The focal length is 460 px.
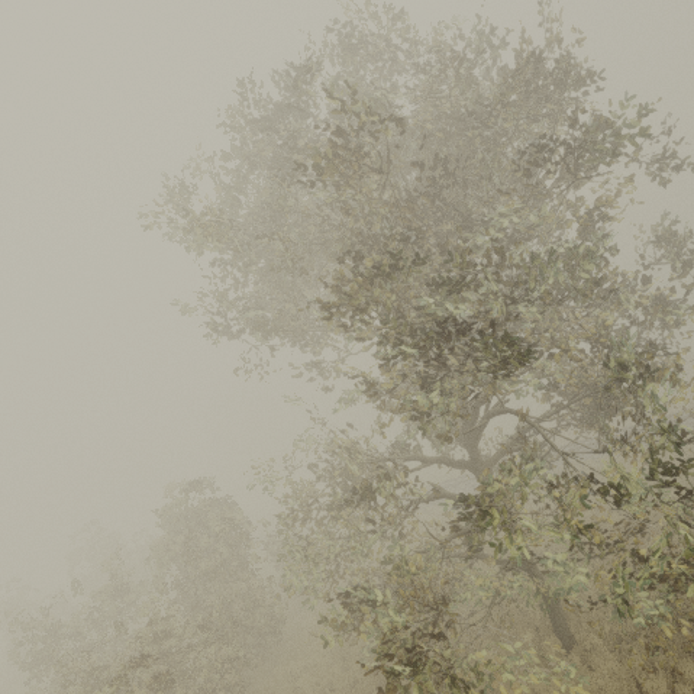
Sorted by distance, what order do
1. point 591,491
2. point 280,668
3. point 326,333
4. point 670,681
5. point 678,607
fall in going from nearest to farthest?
point 591,491, point 678,607, point 670,681, point 326,333, point 280,668

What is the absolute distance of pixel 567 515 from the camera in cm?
622

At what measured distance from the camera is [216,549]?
60.2 feet

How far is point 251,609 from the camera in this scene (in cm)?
1804

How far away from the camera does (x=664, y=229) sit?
39.4 feet

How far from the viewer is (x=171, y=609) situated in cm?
1554

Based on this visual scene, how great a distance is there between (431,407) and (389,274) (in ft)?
8.69

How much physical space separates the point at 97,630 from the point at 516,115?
22.0 meters

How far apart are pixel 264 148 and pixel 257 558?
551 inches

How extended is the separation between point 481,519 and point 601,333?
17.8 feet

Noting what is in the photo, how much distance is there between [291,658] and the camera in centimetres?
1779

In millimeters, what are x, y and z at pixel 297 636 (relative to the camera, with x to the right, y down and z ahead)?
(-1845, 11368, 18733)

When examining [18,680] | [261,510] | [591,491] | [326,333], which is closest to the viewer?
[591,491]

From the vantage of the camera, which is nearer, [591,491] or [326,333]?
[591,491]

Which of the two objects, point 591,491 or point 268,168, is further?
point 268,168

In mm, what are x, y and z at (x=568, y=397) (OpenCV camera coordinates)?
(6656, 1487, 13339)

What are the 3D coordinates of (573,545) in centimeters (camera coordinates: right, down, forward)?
(390, 339, 770)

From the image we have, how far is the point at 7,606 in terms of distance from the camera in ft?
105

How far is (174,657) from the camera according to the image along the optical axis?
48.5ft
